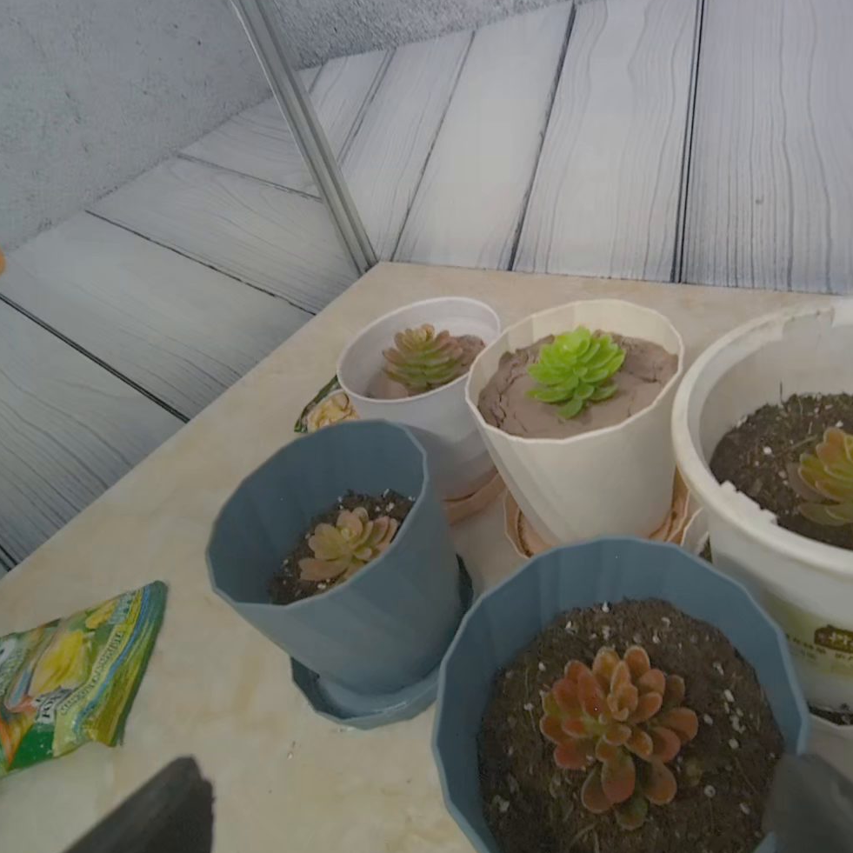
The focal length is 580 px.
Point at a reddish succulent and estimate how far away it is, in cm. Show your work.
Location: (616, 722)
Edge pixels: (567, 768), (683, 692)
Span in pixels = sqrt((683 - 567)**2 + (768 - 692)**2) = 139 px
True span ~ 5.4 cm
Depth = focal length * true span / span in pixels = 580 * 5.4 / 139 = 22.5 cm
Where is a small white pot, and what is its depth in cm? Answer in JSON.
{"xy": [588, 483], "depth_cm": 33.1}
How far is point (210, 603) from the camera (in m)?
0.486
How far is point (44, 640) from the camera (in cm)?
47.8
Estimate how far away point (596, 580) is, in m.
0.272
